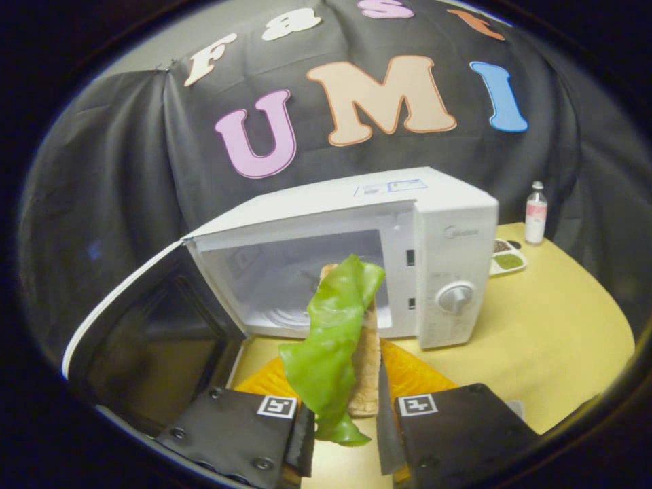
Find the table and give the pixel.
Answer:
[559, 326]

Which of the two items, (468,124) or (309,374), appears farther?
(468,124)

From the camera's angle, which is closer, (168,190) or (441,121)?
(441,121)

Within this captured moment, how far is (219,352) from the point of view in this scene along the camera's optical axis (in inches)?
11.20

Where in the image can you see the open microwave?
[383,244]

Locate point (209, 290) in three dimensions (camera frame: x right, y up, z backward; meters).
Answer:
(-0.186, -0.080, -0.302)

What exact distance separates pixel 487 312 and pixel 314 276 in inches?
13.71

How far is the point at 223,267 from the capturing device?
1.083ft

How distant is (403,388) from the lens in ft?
0.242

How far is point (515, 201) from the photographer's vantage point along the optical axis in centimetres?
48.0

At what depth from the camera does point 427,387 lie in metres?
0.071

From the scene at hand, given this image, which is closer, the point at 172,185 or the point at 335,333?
the point at 335,333

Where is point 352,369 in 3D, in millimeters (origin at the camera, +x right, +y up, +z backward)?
(10, -63, -81)

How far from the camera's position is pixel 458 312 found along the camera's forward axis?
0.224m

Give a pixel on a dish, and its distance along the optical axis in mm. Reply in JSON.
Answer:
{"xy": [506, 257], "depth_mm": 387}

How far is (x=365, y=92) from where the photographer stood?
44.2 centimetres

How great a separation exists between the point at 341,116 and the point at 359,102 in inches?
2.65

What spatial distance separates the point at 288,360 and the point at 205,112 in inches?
33.81

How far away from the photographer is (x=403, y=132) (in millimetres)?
481

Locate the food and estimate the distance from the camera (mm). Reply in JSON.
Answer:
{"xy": [335, 343], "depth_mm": 86}

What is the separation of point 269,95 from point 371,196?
56.8cm
